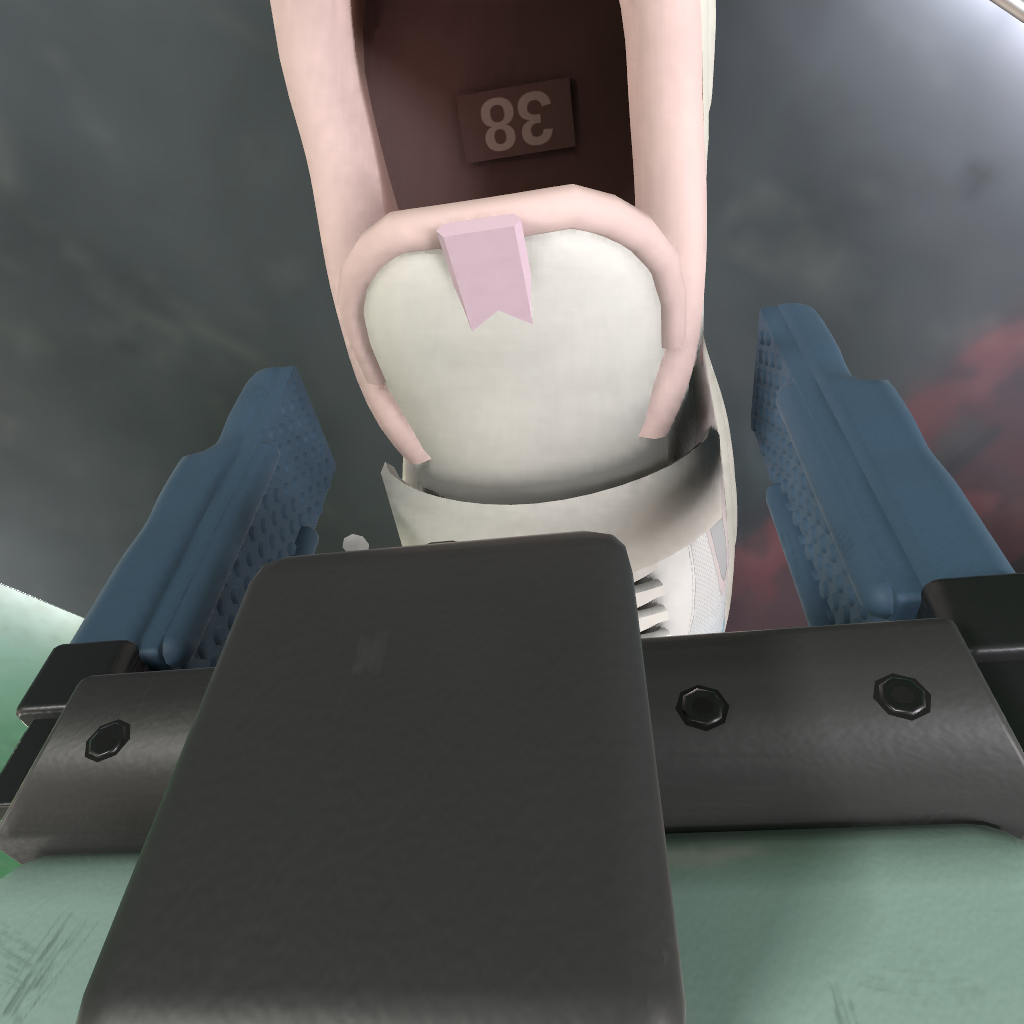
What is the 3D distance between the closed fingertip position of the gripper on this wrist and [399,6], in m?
0.090

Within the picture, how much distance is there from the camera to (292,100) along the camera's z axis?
0.118m

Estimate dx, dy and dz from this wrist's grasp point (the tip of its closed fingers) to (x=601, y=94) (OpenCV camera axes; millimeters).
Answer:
(17, -69, 8)

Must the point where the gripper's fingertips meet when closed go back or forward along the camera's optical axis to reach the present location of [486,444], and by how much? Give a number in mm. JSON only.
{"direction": "back", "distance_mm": 37}

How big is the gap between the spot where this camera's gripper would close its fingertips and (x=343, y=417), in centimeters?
10.2

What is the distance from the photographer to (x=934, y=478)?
3.87 inches

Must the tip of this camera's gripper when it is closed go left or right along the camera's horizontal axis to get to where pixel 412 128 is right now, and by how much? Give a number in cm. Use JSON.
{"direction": "left", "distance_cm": 2.7}

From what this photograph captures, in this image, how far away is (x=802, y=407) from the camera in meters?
0.116

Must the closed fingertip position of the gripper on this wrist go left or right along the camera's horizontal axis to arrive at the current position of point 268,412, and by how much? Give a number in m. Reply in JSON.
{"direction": "left", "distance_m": 0.051}

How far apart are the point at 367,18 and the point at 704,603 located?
162mm

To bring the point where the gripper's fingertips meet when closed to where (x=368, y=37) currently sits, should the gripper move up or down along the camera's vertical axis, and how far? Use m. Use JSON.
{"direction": "up", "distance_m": 0.080}

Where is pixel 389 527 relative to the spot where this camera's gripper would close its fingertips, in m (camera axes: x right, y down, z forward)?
(-0.047, 0.031, 0.102)

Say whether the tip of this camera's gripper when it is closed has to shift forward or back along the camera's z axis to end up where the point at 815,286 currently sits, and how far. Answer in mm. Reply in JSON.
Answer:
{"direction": "forward", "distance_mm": 54}

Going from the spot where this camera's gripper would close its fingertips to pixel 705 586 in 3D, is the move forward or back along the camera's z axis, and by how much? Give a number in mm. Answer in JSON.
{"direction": "forward", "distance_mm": 35}

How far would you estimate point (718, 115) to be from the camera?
19.2 cm

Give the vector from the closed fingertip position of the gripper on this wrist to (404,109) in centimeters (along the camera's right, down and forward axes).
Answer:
(-2.8, -6.8, 1.1)

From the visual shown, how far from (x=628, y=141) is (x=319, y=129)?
81 millimetres

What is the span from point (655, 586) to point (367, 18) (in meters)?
0.141

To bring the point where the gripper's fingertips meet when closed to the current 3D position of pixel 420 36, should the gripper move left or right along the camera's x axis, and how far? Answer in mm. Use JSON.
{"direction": "left", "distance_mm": 24}

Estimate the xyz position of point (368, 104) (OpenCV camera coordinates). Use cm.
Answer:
(-3.3, -9.4, 16.5)
